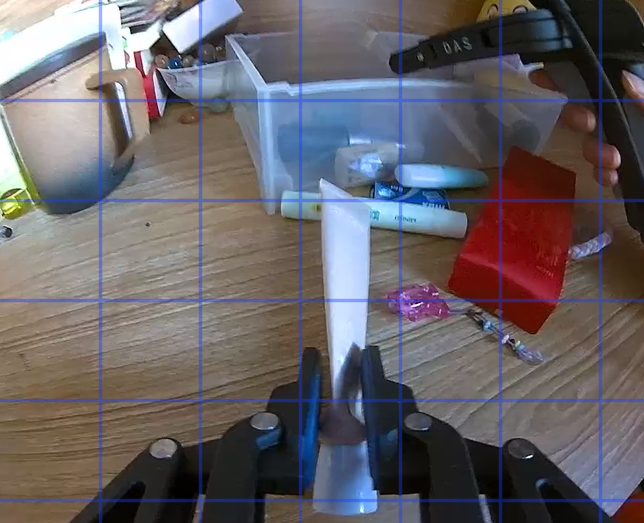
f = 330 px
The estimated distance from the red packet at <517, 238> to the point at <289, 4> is 0.36 meters.
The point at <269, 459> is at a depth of 0.07 meters.
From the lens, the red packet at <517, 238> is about 0.15 meters away.
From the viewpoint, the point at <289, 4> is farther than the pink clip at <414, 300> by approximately 0.15 meters.
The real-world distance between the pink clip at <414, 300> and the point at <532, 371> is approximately 0.07 meters.
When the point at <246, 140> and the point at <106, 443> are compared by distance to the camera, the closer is the point at <106, 443>.
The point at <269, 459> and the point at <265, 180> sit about 0.15 meters from each other.
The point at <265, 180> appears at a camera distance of 0.18 meters.
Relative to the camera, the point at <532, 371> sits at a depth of 0.13 meters.
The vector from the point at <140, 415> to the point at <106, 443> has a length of 0.02 meters.
